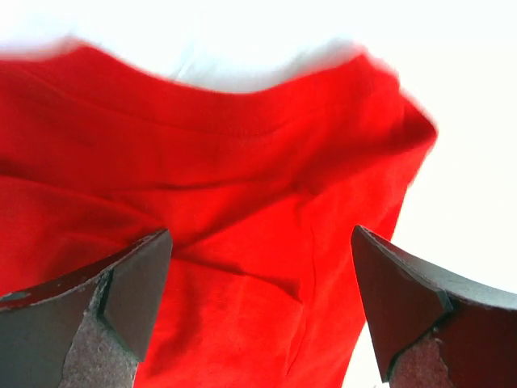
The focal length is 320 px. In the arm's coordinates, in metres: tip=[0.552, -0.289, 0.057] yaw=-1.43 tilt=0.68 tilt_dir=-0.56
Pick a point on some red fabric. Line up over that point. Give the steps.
Red fabric: at (261, 181)
Going straight down, the gripper lands at: (233, 210)
Error right in the picture: about 0.017 m
Error up in the picture: about 0.014 m
Picture right, in the arm's axes = (cos(yaw), sin(yaw)) = (cos(-1.43), sin(-1.43)) = (0.140, -0.990)
Picture up, in the arm's axes = (-sin(yaw), cos(yaw)) = (0.990, 0.140)
Move = error right * picture right + error up * picture up = 0.017 * (0.140, -0.990) + 0.014 * (0.990, 0.140) = (0.016, -0.015) m
Target = tip + move = (0.552, -0.289) + (0.016, -0.015) = (0.568, -0.304) m
Length of the move = sqrt(0.016^2 + (-0.015)^2) = 0.022 m
Lined up already (within 0.02 m)? 0.022 >= 0.02, so no
